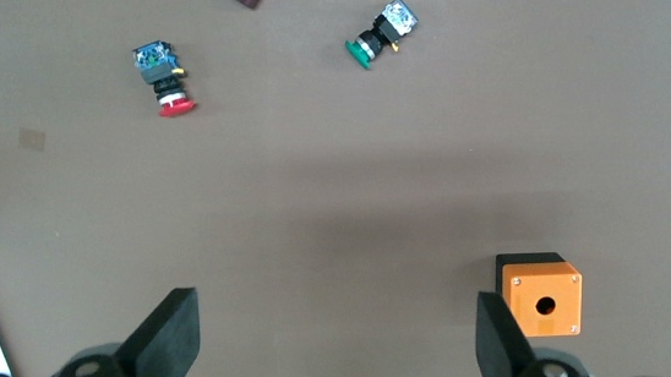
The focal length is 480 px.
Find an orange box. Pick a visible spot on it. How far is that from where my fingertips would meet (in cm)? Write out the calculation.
Where the fingertips would meet: at (341, 301), depth ≈ 16.4 cm
Orange box: at (539, 295), depth ≈ 51.0 cm
Ahead = object depth - fingertip depth = 51.0 - 16.4 = 34.6 cm
Right of the fingertips ≈ 19.1 cm
Down from the fingertips ≈ 12.0 cm
Distance = √(ahead² + right² + down²) = √(34.6² + 19.1² + 12.0²) = 41.3 cm
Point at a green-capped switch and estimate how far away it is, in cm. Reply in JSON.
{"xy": [378, 37], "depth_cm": 51.3}
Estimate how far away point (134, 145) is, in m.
0.548
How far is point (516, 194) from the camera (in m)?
0.557
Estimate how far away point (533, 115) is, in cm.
54.5
